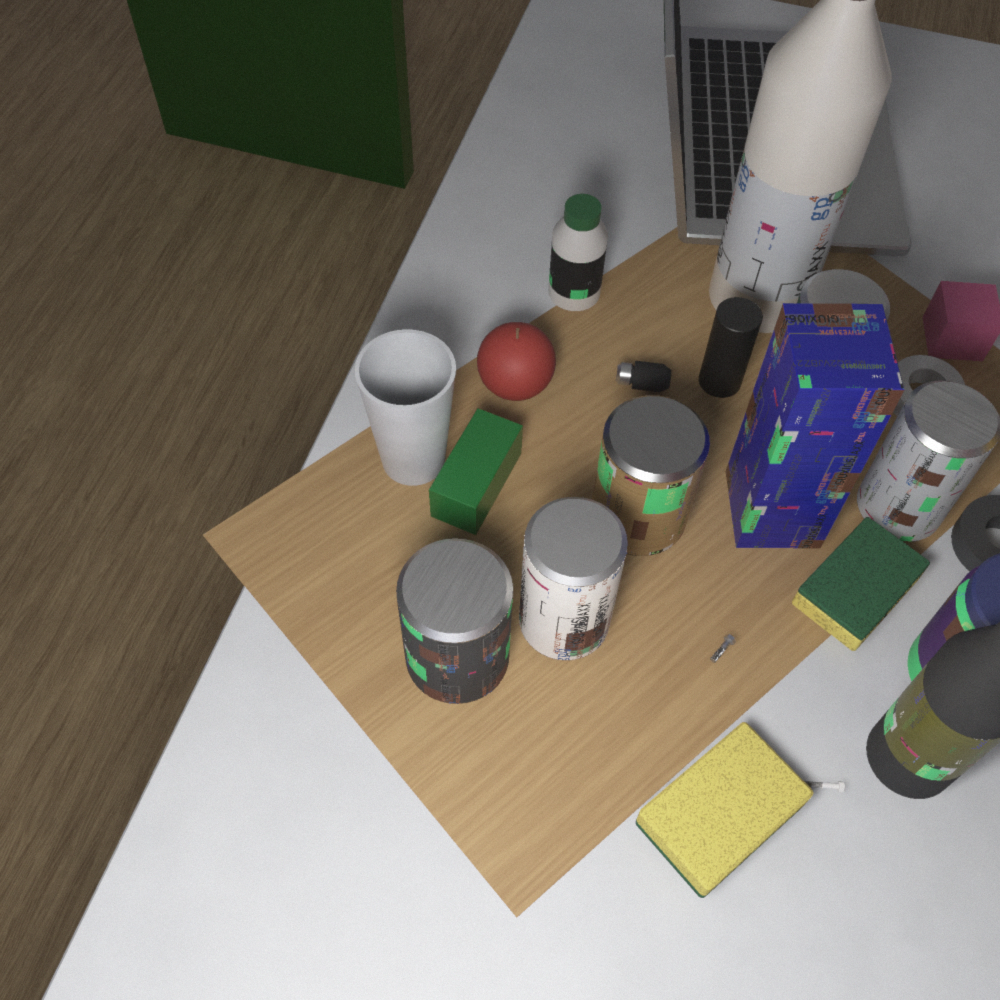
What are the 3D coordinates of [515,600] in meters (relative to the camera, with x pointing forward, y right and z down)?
(0.814, 0.011, 0.074)

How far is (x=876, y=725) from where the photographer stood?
74.9 centimetres

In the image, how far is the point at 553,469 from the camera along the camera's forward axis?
2.876ft

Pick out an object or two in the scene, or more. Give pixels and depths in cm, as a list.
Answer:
- cube (962, 321): 90.5 cm
- bolt (723, 647): 79.0 cm

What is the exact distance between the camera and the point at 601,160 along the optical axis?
106.9cm

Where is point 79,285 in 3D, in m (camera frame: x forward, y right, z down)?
(2.127, -0.811, -0.414)

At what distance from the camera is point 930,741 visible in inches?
26.39

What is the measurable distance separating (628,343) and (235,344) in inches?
50.05

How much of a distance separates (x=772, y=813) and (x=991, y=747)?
139mm

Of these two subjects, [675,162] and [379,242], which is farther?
[379,242]

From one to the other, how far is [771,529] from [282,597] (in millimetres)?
365

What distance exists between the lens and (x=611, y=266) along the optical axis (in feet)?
3.263

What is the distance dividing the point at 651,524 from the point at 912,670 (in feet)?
0.685

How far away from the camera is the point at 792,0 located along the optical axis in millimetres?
2645

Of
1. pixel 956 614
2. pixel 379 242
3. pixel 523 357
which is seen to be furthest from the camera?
pixel 379 242

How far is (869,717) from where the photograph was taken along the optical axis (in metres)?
0.771

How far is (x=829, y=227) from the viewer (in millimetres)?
863

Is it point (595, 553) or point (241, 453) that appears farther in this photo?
point (241, 453)
